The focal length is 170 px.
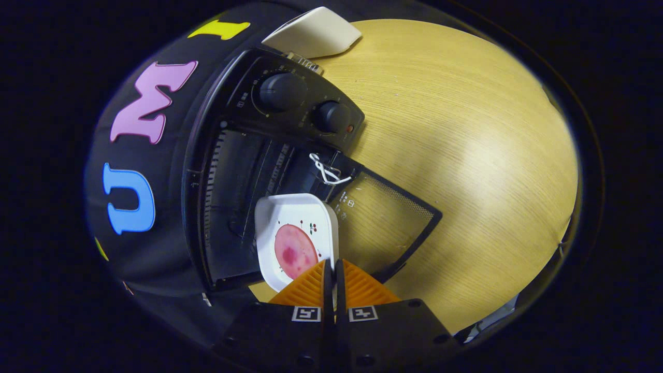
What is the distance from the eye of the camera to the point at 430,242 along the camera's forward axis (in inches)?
7.24

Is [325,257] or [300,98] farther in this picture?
[325,257]

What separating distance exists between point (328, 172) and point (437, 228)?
0.155 metres

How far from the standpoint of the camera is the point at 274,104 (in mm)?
107

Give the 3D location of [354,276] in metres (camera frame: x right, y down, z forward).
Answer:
(0.014, 0.072, 0.113)

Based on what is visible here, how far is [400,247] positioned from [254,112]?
0.236m

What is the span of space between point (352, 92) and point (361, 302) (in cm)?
32.2

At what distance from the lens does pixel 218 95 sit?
3.09 inches

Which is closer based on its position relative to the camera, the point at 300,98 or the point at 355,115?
the point at 300,98

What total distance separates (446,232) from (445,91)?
22.0cm

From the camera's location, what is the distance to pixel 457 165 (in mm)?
164

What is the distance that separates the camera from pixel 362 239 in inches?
9.31

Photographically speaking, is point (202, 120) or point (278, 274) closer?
point (202, 120)

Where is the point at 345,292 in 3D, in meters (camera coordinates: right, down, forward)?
(0.006, 0.071, 0.088)

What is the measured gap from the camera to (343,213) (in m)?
0.255

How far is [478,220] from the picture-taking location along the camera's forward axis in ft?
0.481

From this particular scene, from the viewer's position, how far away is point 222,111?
90 millimetres
